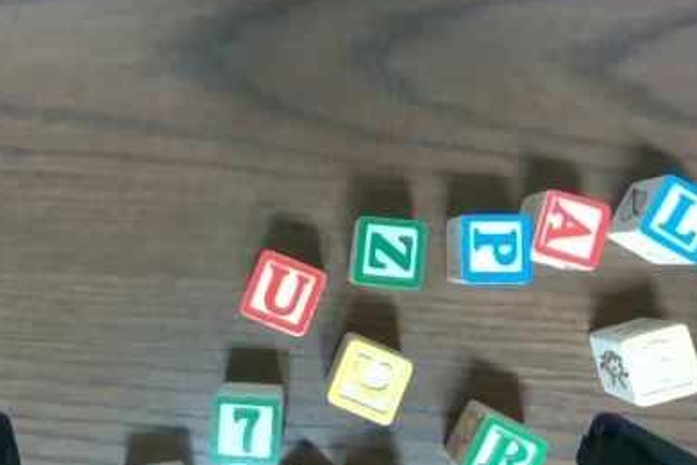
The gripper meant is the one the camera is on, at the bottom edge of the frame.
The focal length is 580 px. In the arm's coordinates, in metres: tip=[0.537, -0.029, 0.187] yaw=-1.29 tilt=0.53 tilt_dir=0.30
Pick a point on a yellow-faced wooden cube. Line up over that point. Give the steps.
Yellow-faced wooden cube: pixel (370, 372)
Going straight down, the gripper lands at: (293, 339)
Gap right in the image ≈ 0.034 m
Gap up in the image ≈ -0.011 m
Image right, in the arm's axes = (cos(yaw), sin(yaw)) = (cos(-1.29), sin(-1.29)) = (0.277, -0.961)
Image up, in the arm's axes = (-sin(yaw), cos(yaw)) = (0.961, 0.277)
Move = gap right × image right + gap up × image up = 0.034 × (0.277, -0.961) + (-0.011) × (0.961, 0.277) = (-0.001, -0.036) m
Target = tip + move = (0.537, -0.029) + (-0.001, -0.036) = (0.536, -0.065) m
Distance to move = √((-0.001)² + (-0.036)²) = 0.036 m
Already lined up (within 0.02 m)? 0.036 ≥ 0.02, so no
